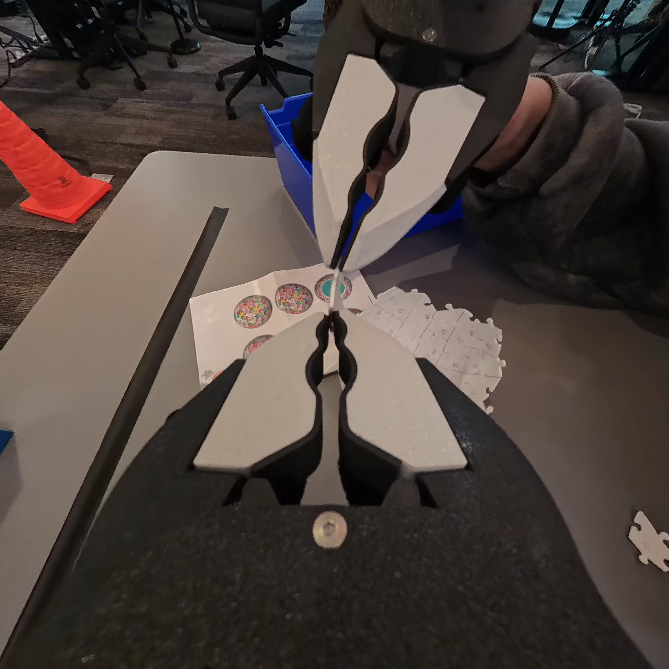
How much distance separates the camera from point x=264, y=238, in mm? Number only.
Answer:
388
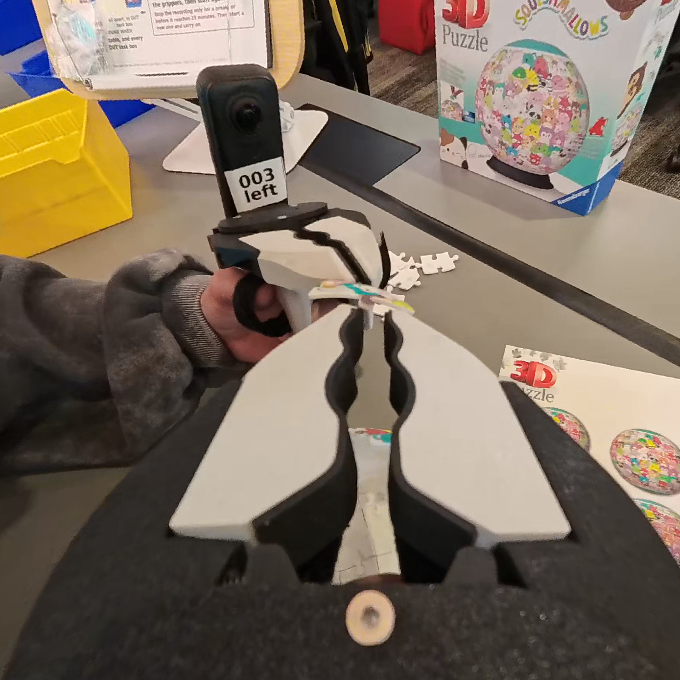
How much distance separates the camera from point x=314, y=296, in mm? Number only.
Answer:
165
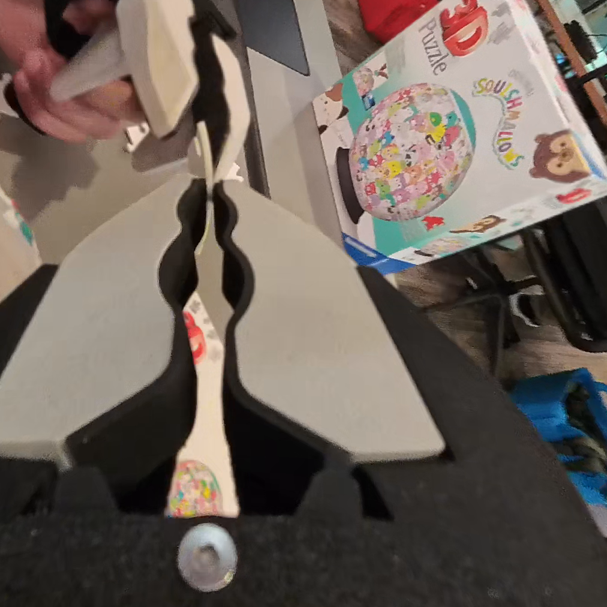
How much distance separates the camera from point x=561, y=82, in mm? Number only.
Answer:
379
